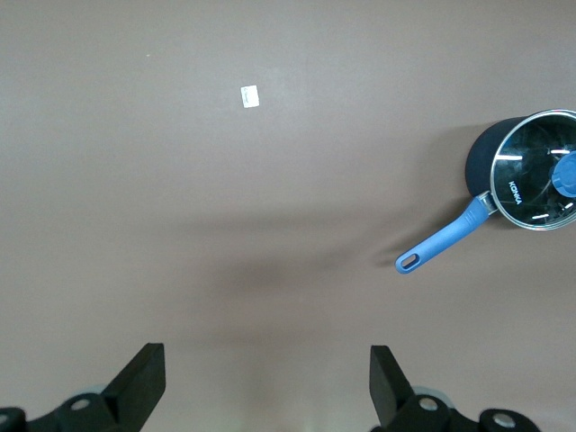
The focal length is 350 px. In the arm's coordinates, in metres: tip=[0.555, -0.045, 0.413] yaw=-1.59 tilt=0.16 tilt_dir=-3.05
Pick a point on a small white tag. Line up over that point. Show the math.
Small white tag: pixel (250, 95)
Where the gripper would land: (279, 196)
Gap right in the image ≈ -0.040 m
Gap up in the image ≈ 0.156 m
Image right, in the arm's axes = (cos(yaw), sin(yaw)) = (cos(-1.59), sin(-1.59)) = (-0.019, -1.000)
Image up, in the arm's axes = (-sin(yaw), cos(yaw)) = (1.000, -0.019)
Move = gap right × image right + gap up × image up = -0.040 × (-0.019, -1.000) + 0.156 × (1.000, -0.019) = (0.157, 0.037) m
New position = tip + move = (0.555, -0.045) + (0.157, 0.037) = (0.712, -0.008) m
Length of the move = √(0.157² + 0.037²) = 0.161 m
Lined up to begin with (within 0.02 m)? 0.161 ≥ 0.02, so no
